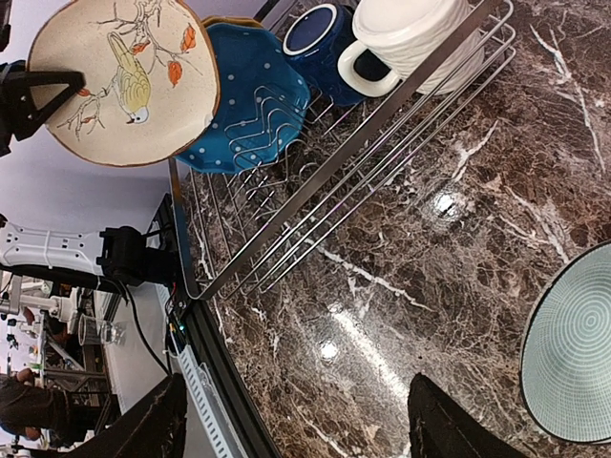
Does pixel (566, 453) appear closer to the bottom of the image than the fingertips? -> Yes.
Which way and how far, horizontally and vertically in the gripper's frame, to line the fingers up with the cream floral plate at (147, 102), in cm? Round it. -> Left by 15 centimetres / up by 8 centimetres.
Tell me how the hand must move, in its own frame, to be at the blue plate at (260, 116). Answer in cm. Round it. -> Left by 5 centimetres / up by 5 centimetres / forward by 35 centimetres.
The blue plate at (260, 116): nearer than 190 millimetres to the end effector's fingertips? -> No.
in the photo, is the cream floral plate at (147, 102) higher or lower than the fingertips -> Higher.
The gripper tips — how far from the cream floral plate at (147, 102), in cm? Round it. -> Roughly 31 centimetres.
